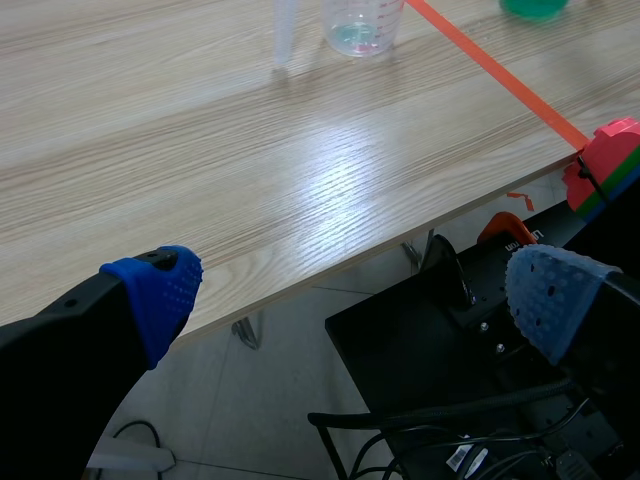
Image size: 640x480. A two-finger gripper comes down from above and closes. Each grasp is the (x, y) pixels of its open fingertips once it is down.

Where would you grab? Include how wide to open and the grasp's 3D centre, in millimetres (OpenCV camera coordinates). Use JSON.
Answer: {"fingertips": [[441, 274], [462, 262]], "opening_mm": 33, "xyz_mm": [166, 27, 507]}

